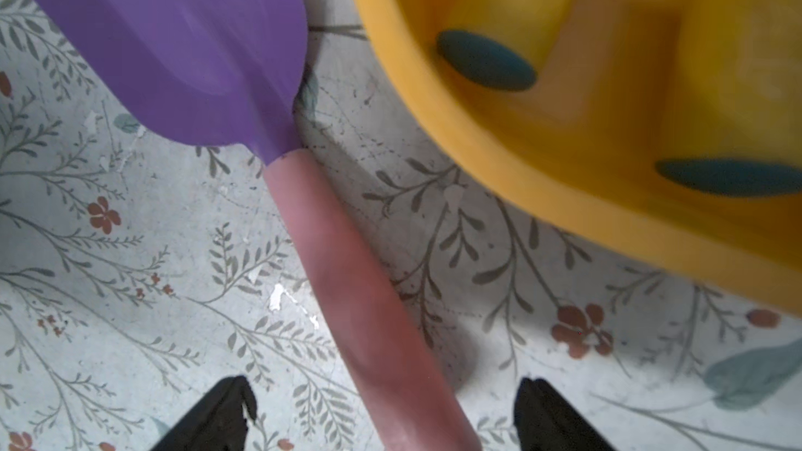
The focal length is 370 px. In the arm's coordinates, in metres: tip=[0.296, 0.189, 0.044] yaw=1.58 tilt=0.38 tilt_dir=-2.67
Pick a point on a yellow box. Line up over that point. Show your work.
Yellow box: pixel (501, 161)
Spot straight below the gripper: (395, 369)
Gap right in the picture ≈ 0.022 m
Gap up in the picture ≈ 0.059 m
Picture right, in the arm's axes = (cos(yaw), sin(yaw)) = (cos(1.58), sin(1.58)) = (-0.009, 1.000)
Picture up, in the arm's axes = (-sin(yaw), cos(yaw)) = (-1.000, -0.009)
Move = gap right × picture right + gap up × picture up = 0.022 × (-0.009, 1.000) + 0.059 × (-1.000, -0.009) = (-0.059, 0.021) m
Goal = tip + move = (0.296, 0.189) + (-0.059, 0.021) = (0.237, 0.210) m
Distance to move = √((-0.059)² + 0.021²) = 0.063 m
Lined up to begin with (within 0.02 m)? 0.063 ≥ 0.02, so no
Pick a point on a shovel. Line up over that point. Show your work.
Shovel: pixel (287, 184)
Spot straight below the gripper: (395, 369)
Gap right in the picture ≈ -0.038 m
Gap up in the picture ≈ 0.047 m
Picture right, in the arm's axes = (cos(yaw), sin(yaw)) = (cos(1.58), sin(1.58)) = (-0.009, 1.000)
Picture up, in the arm's axes = (-sin(yaw), cos(yaw)) = (-1.000, -0.009)
Move = gap right × picture right + gap up × picture up = -0.038 × (-0.009, 1.000) + 0.047 × (-1.000, -0.009) = (-0.047, -0.038) m
Goal = tip + move = (0.296, 0.189) + (-0.047, -0.038) = (0.249, 0.151) m
Distance to move = √((-0.047)² + (-0.038)²) = 0.060 m
Lined up to begin with (within 0.02 m)? 0.060 ≥ 0.02, so no
